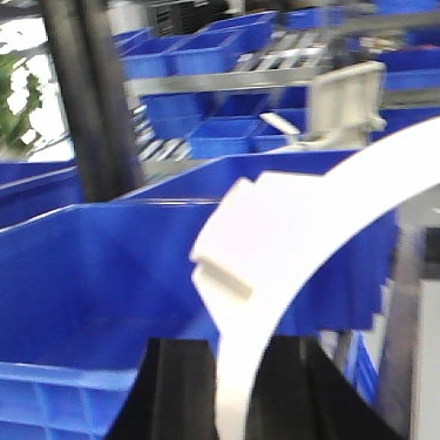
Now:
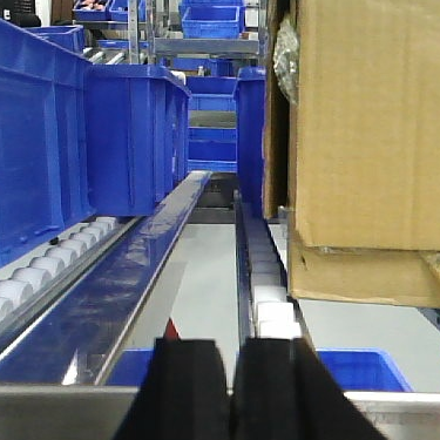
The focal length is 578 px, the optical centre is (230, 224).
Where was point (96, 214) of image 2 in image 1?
[315, 327]
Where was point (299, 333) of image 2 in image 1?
out of view
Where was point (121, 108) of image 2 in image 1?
hidden
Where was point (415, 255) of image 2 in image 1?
out of view
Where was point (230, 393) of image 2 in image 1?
on the gripper
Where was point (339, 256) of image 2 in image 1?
out of view
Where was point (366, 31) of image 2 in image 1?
out of view
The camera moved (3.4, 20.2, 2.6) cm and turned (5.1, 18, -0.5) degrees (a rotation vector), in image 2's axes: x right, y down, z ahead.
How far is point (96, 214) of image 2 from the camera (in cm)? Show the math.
Same point in image 1: (315, 327)
Lens distortion: small
With the camera's turn undone = (315, 327) rotated by (-5.1, -18, 0.5) degrees = (130, 382)
Parallax in y = 382 - 214 = 168 px
Pixels from centre = 382 - 224 = 158 px
Depth = (focal length * move down - pixels from centre * move ahead) / parallax = (578 * 20.2 - 158 * 2.6) / 168 = (11675.6 - 410.8) / 168 = 11264.8 / 168 = 67.1 cm
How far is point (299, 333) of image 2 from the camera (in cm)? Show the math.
Same point in image 1: out of view, so can't triangulate
Depth by eye ~ 32.1 cm
